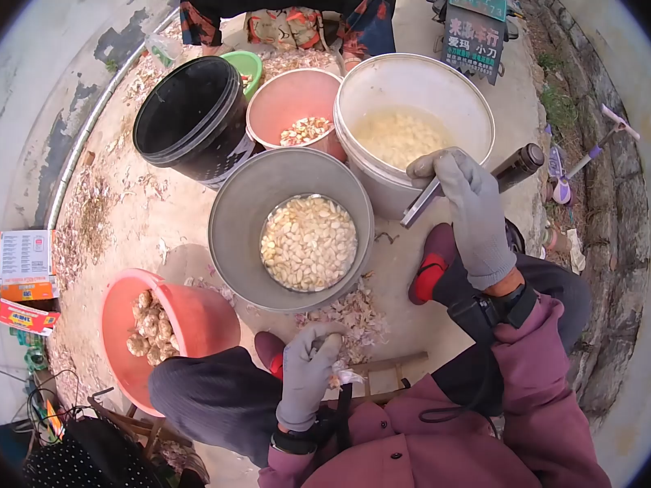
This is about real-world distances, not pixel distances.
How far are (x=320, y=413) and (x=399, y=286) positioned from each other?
1.521 ft

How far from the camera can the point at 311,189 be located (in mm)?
616

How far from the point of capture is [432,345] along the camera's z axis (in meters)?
0.640

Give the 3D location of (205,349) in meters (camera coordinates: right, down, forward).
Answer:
(-0.282, 0.246, 0.503)

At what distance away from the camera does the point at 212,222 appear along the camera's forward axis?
435 mm

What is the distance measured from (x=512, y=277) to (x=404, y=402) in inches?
11.09

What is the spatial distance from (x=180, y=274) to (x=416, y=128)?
2.907ft

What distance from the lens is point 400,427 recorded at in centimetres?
28.4

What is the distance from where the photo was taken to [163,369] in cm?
25.2

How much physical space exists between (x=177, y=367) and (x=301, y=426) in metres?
0.178

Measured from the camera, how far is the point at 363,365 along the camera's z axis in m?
0.658

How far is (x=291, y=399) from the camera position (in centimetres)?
26.7

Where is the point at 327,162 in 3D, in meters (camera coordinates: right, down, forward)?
(0.003, -0.151, 0.449)

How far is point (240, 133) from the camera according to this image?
0.556m

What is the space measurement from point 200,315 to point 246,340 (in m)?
0.234

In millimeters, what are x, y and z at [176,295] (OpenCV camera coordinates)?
(-326, 112, 474)

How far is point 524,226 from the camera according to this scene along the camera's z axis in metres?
0.670
